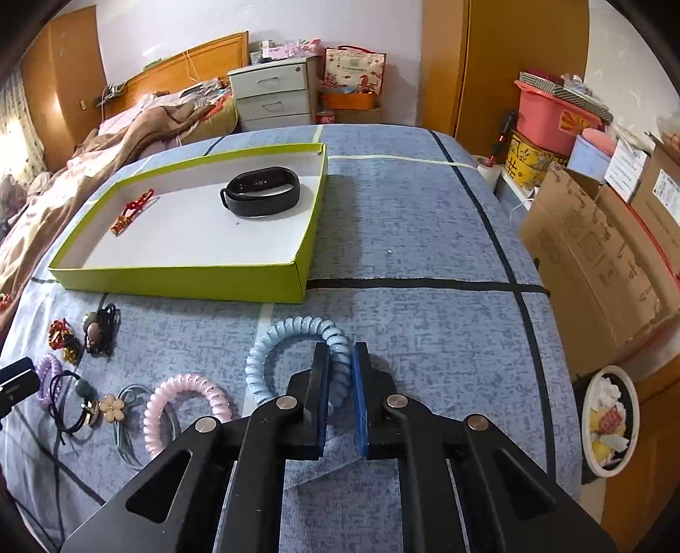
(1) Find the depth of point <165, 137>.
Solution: Close to 26.8 inches.
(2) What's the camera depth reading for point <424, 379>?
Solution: It's about 4.5 inches away.
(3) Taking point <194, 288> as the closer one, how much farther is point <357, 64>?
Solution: 36.5 inches farther.
